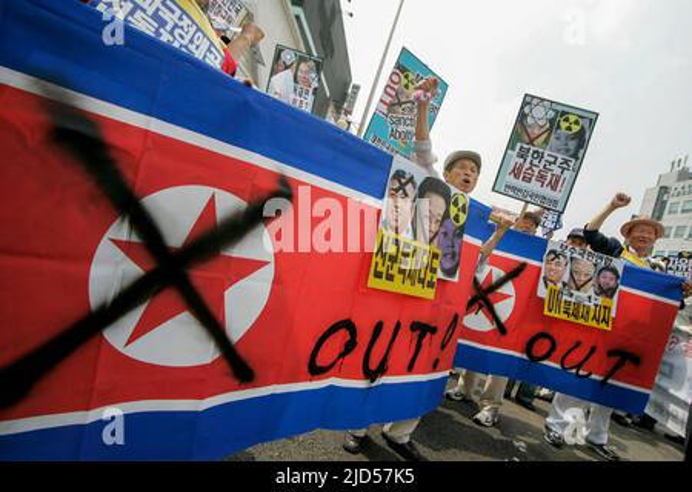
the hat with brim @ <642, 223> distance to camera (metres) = 3.45
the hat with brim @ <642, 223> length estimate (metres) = 0.31
